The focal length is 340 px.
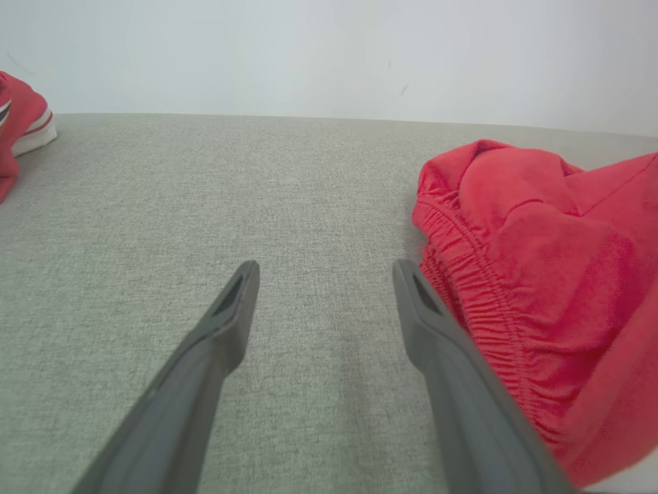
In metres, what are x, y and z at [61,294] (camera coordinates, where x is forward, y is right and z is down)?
(0.171, -0.143, 0.025)

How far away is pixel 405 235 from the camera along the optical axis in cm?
22.6

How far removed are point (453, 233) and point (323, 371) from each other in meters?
0.106

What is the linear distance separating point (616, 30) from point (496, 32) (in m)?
0.229

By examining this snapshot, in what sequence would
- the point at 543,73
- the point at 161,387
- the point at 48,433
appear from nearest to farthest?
1. the point at 161,387
2. the point at 48,433
3. the point at 543,73

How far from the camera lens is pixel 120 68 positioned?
518mm

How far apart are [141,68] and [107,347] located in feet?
1.736

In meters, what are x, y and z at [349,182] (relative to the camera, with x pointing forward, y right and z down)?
(0.270, 0.017, -0.051)

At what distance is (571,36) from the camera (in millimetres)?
581

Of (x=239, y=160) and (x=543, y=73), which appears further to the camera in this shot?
(x=543, y=73)

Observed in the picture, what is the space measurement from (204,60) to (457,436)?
0.613 m

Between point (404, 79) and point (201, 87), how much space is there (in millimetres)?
343

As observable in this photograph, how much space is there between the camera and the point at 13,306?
6.44 inches

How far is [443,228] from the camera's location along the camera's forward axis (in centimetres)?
19.9

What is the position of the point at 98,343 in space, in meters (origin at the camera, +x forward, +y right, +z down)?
(0.154, -0.111, 0.046)

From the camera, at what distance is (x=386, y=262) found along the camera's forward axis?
0.206m

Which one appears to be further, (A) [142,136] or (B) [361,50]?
(B) [361,50]

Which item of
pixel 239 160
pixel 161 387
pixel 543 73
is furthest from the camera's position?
pixel 543 73

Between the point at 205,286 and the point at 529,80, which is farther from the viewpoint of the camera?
the point at 529,80

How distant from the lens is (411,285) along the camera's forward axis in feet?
0.325

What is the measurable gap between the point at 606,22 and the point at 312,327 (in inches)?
30.17

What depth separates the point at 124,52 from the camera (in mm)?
507

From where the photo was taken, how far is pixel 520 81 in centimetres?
61.6
